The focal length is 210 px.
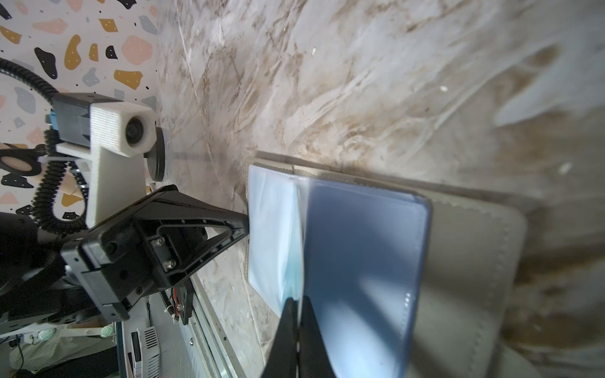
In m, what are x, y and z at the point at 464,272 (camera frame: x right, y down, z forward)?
(0.057, 0.027, 0.072)

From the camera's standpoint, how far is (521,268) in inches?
2.53

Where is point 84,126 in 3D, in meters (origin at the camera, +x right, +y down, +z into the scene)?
(-0.138, -0.037, 0.137)

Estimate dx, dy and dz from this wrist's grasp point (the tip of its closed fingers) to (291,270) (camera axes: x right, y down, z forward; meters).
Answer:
(-0.003, -0.001, 0.041)

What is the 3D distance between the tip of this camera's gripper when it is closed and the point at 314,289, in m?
0.030

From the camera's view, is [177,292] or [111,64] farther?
[111,64]

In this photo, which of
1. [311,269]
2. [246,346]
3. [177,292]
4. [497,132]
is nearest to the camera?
[497,132]

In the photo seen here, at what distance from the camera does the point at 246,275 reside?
7.63 inches

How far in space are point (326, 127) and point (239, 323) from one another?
0.642 feet

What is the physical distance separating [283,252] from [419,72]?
0.116 meters

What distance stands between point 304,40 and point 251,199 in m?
0.109

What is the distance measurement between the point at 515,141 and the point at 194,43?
33.8 centimetres

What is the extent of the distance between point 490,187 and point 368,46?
7.5cm

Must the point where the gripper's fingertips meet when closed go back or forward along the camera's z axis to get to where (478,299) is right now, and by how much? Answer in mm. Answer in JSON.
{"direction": "back", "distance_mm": 25}

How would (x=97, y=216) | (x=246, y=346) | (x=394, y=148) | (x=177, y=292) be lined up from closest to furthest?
(x=394, y=148), (x=97, y=216), (x=246, y=346), (x=177, y=292)

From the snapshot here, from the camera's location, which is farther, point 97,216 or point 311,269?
point 97,216

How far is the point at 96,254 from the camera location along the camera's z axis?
133mm

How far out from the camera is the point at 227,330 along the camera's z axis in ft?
0.765

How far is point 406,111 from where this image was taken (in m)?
0.087

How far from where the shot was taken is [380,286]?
0.093 meters

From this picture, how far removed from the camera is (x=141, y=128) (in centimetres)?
15.8

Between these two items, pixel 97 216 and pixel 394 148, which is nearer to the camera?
pixel 394 148

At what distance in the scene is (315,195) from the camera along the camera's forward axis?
119mm

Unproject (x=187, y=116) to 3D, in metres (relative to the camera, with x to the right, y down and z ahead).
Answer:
(-0.164, -0.098, 0.315)

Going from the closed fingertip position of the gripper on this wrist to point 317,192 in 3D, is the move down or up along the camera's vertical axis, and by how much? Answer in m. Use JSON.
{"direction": "up", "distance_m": 0.048}

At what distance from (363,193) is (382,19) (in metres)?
0.073

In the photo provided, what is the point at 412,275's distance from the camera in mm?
83
